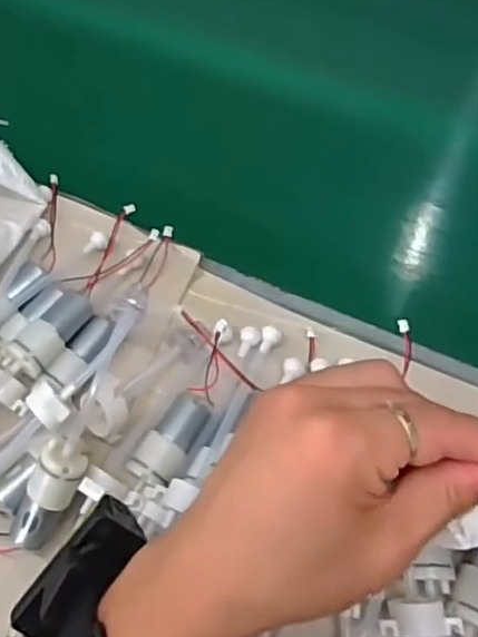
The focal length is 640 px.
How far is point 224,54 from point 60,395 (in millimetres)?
420

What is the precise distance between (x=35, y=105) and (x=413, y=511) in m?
0.449

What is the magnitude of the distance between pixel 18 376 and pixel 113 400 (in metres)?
0.068

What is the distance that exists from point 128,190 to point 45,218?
16.2cm

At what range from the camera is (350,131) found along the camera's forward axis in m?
0.700

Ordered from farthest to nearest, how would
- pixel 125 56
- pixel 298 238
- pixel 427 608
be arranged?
pixel 298 238
pixel 125 56
pixel 427 608

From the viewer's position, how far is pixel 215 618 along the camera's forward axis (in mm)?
254

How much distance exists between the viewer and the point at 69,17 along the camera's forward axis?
554 mm

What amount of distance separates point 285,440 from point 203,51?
18.88 inches

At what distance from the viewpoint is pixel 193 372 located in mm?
429

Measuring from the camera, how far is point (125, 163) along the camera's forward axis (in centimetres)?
59.6

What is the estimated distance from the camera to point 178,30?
597mm

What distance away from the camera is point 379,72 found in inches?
26.74

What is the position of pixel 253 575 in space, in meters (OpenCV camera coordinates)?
(0.004, 0.092, 0.248)

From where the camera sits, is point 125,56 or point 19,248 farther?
point 125,56

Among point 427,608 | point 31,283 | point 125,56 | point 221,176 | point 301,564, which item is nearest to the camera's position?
point 301,564

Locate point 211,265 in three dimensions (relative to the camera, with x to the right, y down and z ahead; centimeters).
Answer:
(-2.1, -3.9, 46.4)

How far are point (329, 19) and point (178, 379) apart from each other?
433 millimetres

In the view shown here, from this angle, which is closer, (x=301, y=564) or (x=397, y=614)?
(x=301, y=564)

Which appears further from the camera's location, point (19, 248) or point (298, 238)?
point (298, 238)

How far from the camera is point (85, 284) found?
1.394ft

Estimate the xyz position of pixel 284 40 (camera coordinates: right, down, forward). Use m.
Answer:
(0.048, -0.286, 0.635)

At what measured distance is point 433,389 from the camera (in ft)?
1.390
